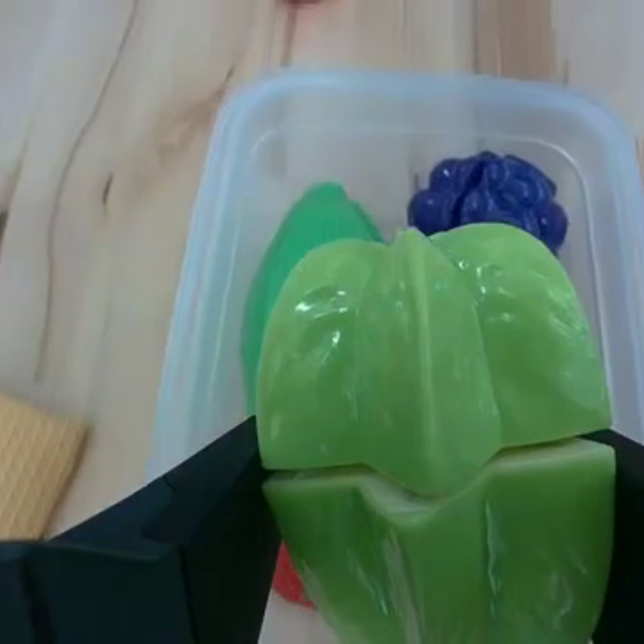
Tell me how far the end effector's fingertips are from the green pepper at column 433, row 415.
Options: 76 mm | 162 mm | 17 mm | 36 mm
36 mm
